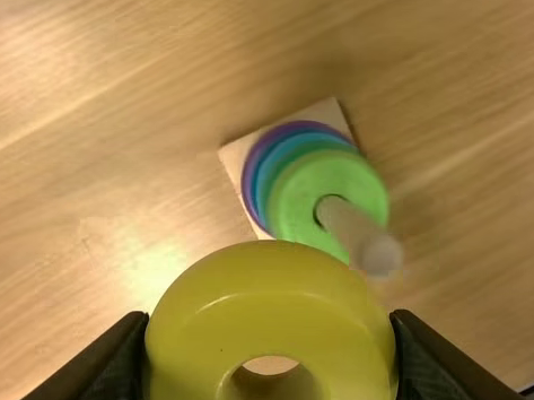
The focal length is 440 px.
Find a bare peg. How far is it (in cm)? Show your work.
Position in the image: (355, 231)
Endpoints: (343, 248), (375, 222)
Apparent span = sqrt((375 - 343)^2 + (248 - 222)^2) = 41 px
Physical span: about 1.3 cm
Distance from the camera = focal length * physical span / apparent span = 440 * 1.3 / 41 = 14.0 cm
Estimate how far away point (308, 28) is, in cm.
29.8
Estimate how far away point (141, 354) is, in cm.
8.5
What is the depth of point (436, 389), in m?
0.066
